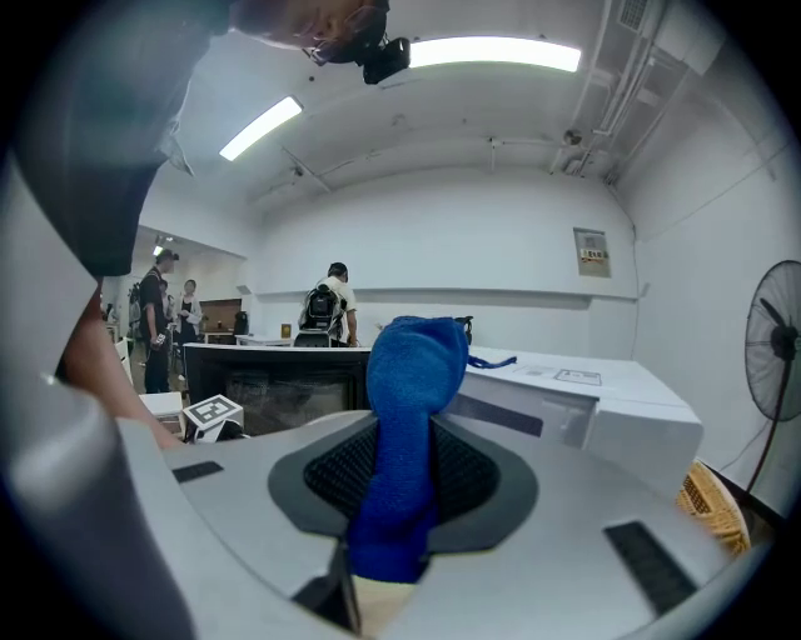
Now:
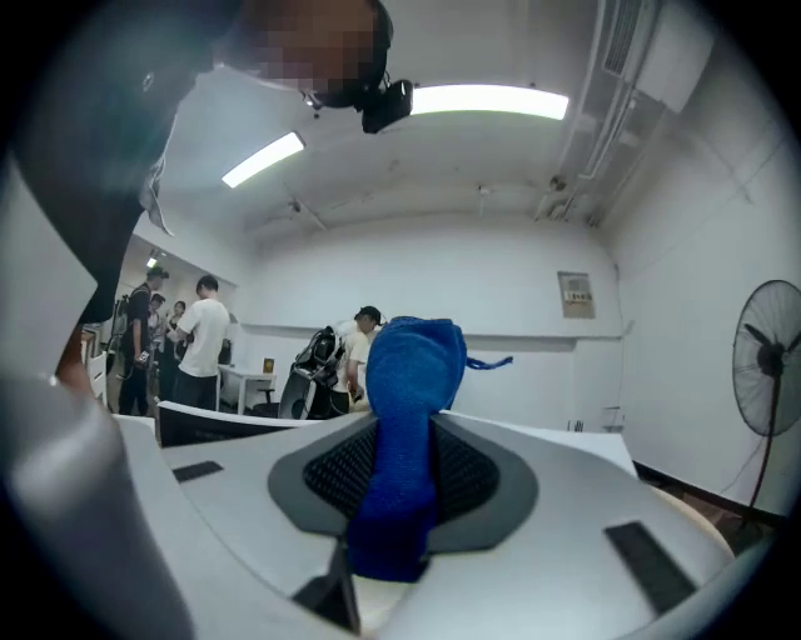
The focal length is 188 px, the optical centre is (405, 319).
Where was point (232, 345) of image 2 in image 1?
[248, 316]
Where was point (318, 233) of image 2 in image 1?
[323, 196]
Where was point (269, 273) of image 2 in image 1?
[277, 241]
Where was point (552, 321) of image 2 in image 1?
[566, 278]
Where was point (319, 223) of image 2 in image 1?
[323, 185]
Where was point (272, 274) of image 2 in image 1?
[280, 242]
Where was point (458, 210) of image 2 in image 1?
[468, 163]
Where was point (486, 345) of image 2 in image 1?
[497, 300]
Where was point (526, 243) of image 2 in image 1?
[540, 197]
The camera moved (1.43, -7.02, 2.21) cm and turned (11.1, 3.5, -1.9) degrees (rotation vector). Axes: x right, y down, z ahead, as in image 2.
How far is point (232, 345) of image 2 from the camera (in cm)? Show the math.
Same point in image 1: (248, 316)
Lens distortion: too large to triangulate
Depth ≈ 270.7 cm
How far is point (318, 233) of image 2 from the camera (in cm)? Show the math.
Same point in image 1: (323, 196)
Lens distortion: too large to triangulate
Depth ≈ 276.3 cm
